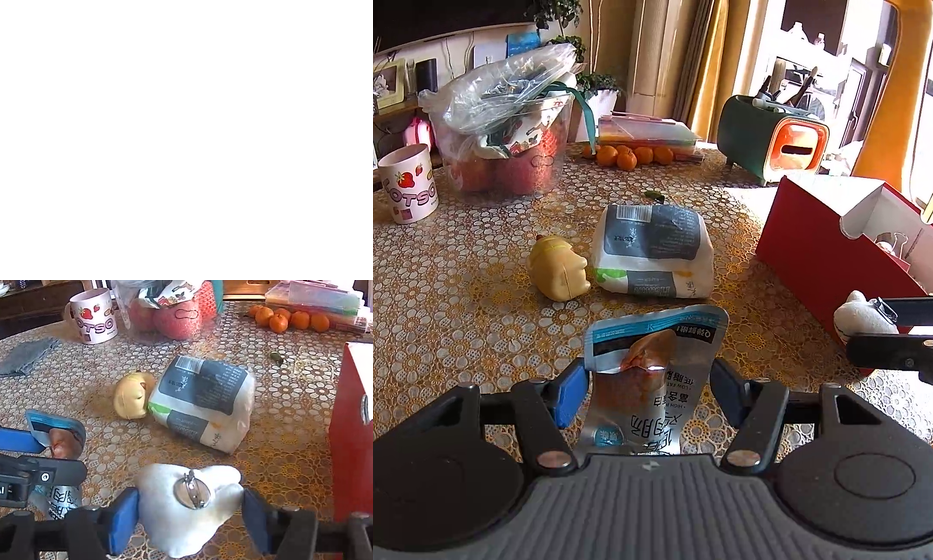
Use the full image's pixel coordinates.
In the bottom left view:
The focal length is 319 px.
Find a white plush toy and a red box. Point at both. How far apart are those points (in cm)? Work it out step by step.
White plush toy: at (186, 503), depth ≈ 13.3 cm
Red box: at (357, 453), depth ≈ 20.9 cm
Difference in the image plane ≈ 12.4 cm
Depth difference = 20.9 - 13.3 = 7.6 cm
Total distance = √(difference in the image plane² + depth difference²) = √(12.4² + 7.6²) = 14.5 cm
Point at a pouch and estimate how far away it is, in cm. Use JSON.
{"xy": [63, 440], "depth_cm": 22.5}
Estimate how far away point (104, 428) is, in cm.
38.8
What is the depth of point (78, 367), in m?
0.533
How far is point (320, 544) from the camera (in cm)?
8.4
